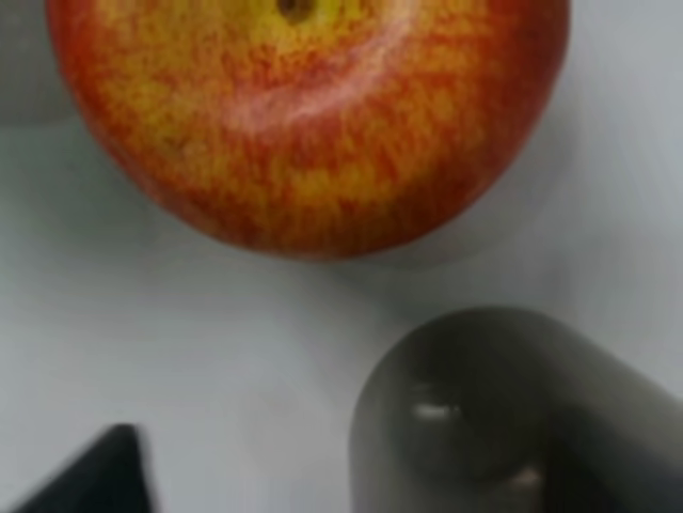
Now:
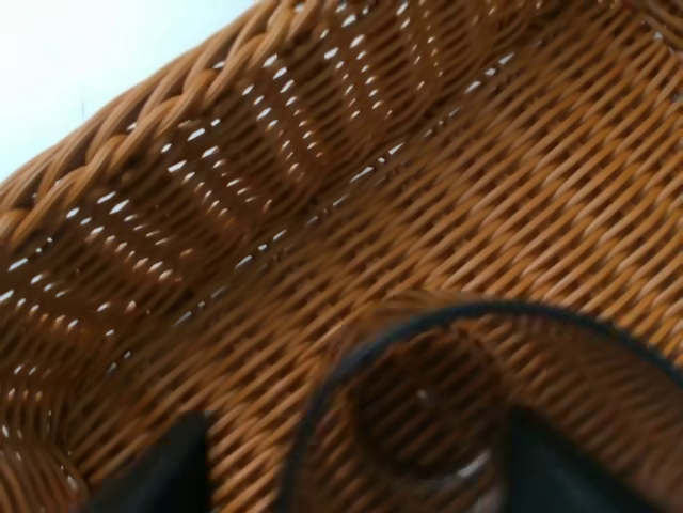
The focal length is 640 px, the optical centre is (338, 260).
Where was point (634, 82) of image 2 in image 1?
out of view
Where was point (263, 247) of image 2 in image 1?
out of view
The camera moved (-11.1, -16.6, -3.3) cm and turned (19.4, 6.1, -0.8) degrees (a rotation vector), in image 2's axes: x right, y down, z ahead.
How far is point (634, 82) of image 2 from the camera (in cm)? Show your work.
In image 1: out of view, so can't triangulate
Depth by eye: about 21.3 cm
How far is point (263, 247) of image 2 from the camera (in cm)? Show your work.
In image 1: out of view, so can't triangulate
Depth by eye: about 19.7 cm
